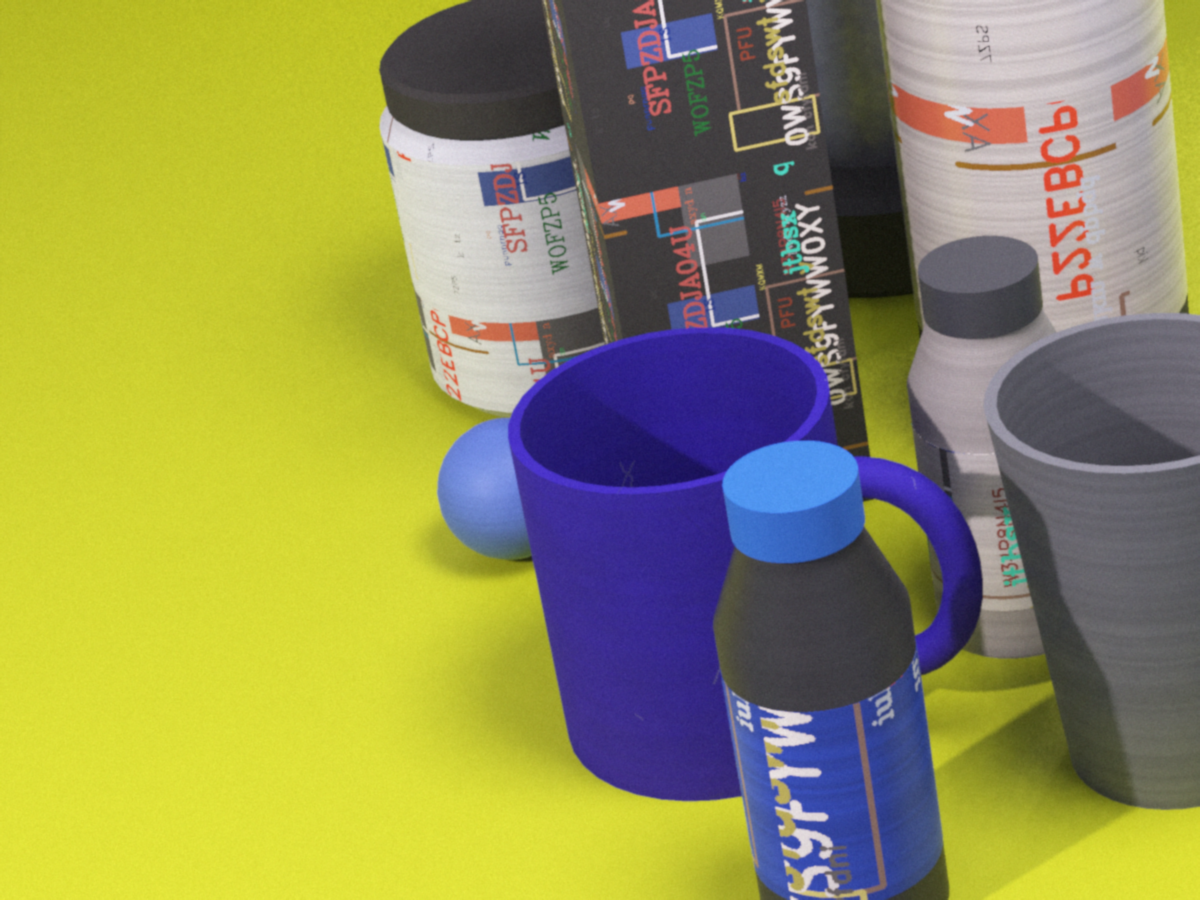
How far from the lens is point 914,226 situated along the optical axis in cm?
93.2

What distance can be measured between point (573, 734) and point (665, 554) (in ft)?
0.255

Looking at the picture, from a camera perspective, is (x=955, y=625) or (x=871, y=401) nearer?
(x=955, y=625)

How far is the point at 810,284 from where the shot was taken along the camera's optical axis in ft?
3.021

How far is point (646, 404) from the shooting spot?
0.878 meters

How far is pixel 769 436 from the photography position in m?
0.875

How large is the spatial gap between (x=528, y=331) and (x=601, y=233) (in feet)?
0.324

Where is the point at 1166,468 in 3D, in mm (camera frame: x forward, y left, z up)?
(754, -126, -4)

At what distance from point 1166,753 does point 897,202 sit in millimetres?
282

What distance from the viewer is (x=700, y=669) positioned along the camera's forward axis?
2.716 feet

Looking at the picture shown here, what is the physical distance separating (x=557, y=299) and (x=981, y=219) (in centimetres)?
14.7

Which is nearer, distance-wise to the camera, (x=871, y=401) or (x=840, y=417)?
(x=840, y=417)

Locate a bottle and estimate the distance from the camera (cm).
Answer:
[824, 688], 74.8 cm

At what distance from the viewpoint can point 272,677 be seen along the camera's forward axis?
0.929m

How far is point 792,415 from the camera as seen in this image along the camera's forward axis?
864mm

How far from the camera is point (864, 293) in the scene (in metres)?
1.056

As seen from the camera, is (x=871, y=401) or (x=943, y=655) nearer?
(x=943, y=655)

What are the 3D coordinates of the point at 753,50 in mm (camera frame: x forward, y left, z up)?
(885, -40, 104)
